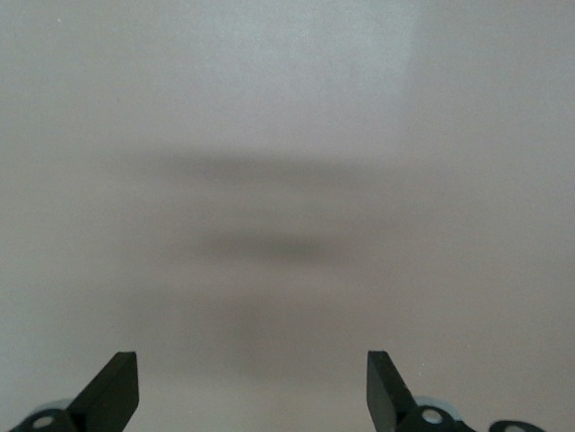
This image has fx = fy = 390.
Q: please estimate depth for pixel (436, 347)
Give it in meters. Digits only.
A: 0.539
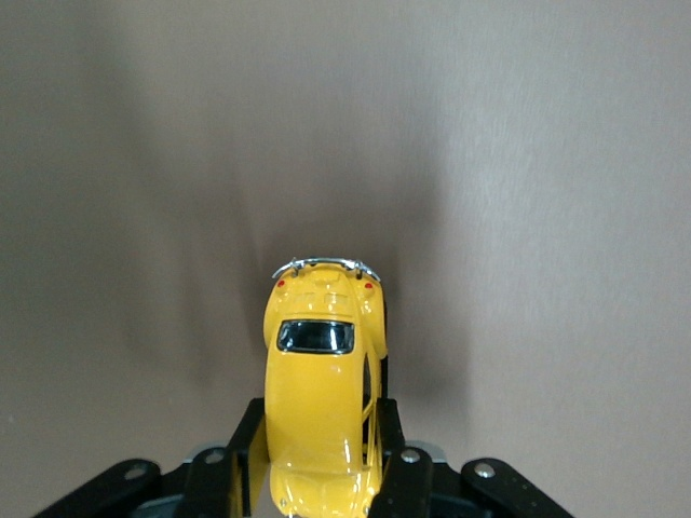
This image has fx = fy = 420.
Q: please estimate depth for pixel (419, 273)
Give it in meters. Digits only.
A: 0.161
